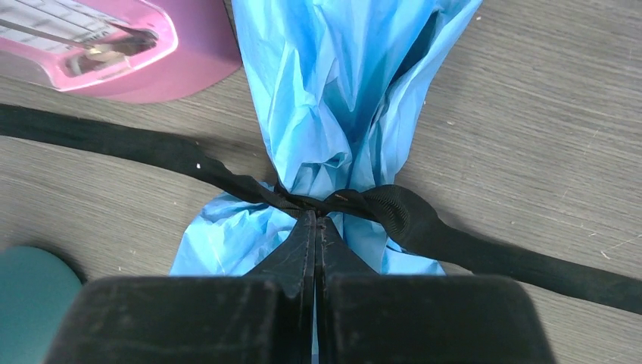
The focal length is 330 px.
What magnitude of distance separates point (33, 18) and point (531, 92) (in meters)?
0.257

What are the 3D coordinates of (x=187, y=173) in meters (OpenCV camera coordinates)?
(-0.103, -0.008, 0.249)

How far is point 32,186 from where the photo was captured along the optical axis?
0.885 ft

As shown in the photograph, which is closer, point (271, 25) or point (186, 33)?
point (271, 25)

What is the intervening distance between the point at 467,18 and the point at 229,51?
14.1 cm

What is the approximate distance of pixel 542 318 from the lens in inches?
9.63

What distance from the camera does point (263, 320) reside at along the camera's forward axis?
3.6 centimetres

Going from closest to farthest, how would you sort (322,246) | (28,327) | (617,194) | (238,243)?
(322,246), (238,243), (617,194), (28,327)

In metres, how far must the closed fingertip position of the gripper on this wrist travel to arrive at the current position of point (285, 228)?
0.034

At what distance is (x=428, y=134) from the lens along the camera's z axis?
0.220 m

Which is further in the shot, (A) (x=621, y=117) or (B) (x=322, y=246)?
(A) (x=621, y=117)

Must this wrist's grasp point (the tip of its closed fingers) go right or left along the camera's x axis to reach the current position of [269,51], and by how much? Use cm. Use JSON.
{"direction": "left", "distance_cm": 2.1}

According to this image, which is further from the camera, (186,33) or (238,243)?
(238,243)

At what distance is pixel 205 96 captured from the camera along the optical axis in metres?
0.232

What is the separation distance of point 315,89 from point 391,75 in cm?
3.4

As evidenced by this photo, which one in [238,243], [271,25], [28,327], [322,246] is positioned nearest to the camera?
[322,246]

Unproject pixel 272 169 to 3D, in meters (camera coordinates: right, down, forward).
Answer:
(-0.037, -0.010, 0.240)

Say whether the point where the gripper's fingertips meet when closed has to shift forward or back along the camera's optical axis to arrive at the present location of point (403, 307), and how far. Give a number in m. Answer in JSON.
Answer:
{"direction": "back", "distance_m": 0.117}

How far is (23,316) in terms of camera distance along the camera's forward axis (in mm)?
236

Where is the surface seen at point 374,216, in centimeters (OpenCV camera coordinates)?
(2.4, 1.6, 15.4)

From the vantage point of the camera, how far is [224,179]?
21.9 centimetres

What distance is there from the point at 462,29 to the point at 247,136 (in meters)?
0.152

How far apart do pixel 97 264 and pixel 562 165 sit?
1.216 feet

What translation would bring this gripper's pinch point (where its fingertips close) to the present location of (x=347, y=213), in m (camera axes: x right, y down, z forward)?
(0.015, -0.003, 0.002)

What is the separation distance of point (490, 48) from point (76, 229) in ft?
1.132

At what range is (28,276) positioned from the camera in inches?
10.00

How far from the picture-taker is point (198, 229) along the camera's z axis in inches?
7.60
